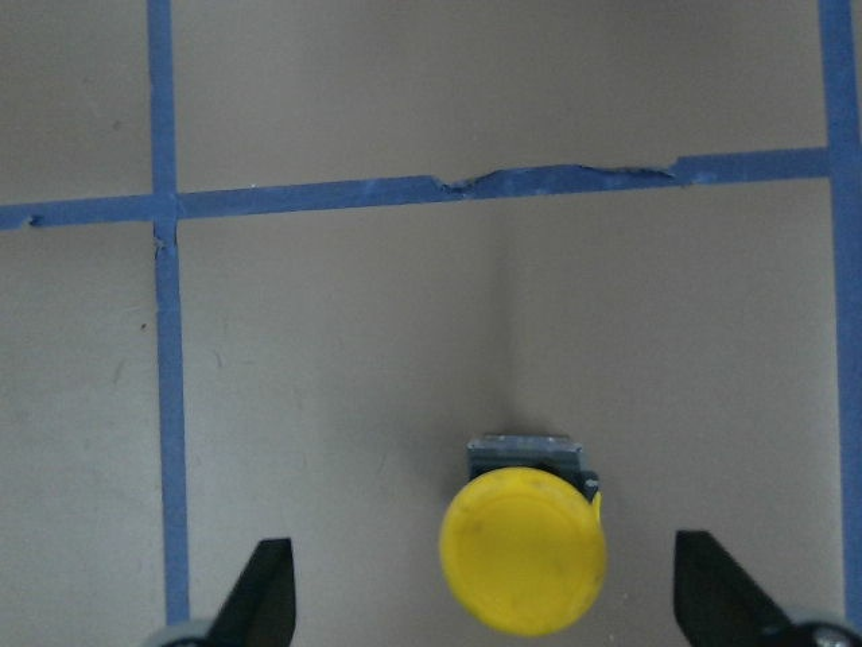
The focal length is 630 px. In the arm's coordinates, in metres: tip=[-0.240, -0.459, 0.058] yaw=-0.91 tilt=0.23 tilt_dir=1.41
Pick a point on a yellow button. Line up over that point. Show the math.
Yellow button: at (521, 525)
Spot straight below the gripper: (488, 529)
Error right in the picture ≈ 0.009 m
Error up in the picture ≈ 0.002 m
Picture right, in the arm's axes = (cos(yaw), sin(yaw)) = (cos(-0.91), sin(-0.91)) = (0.614, -0.790)
Picture up, in the arm's axes = (-sin(yaw), cos(yaw)) = (0.790, 0.614)
Move = error right * picture right + error up * picture up = 0.009 * (0.614, -0.790) + 0.002 * (0.790, 0.614) = (0.007, -0.006) m
Goal = tip + move = (-0.240, -0.459) + (0.007, -0.006) = (-0.233, -0.465) m
Distance to move = sqrt(0.007^2 + (-0.006)^2) = 0.009 m
Already lined up (within 0.02 m)? 0.009 < 0.02, so yes
